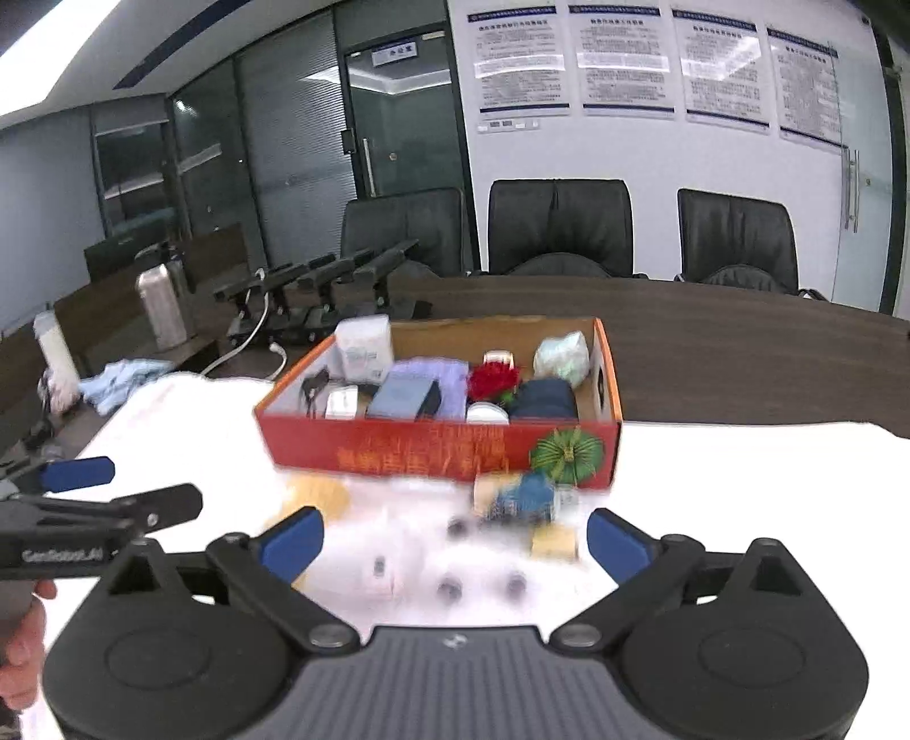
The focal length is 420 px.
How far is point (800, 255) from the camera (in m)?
1.98
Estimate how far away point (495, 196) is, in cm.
127.1
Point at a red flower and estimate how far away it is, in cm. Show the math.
Pixel: (491, 378)
Edge pixels: (468, 381), (519, 380)
Apparent size = √((519 - 468)² + (381 - 380)²) = 51 px
Real size ≈ 5.0 cm
Depth = focal length × real size / apparent size = 420 × 5.0 / 51 = 41.2 cm
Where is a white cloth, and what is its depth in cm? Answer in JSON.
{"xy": [197, 417], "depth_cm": 50.5}
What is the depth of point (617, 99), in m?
1.95
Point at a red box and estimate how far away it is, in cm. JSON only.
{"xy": [427, 448], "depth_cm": 33.4}
